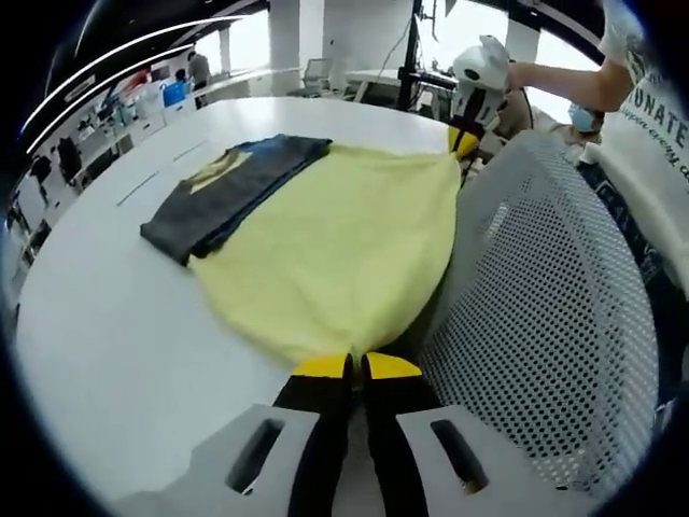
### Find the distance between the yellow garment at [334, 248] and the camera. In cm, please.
20.6 centimetres.

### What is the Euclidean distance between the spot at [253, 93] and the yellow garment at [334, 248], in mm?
That's roughly 3264 millimetres.

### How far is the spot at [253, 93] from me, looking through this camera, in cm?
Approximately 224.3 centimetres.

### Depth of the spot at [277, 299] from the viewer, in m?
It's roughly 0.172 metres from the lens.

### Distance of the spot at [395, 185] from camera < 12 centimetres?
no

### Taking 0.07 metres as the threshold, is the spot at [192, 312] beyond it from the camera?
yes

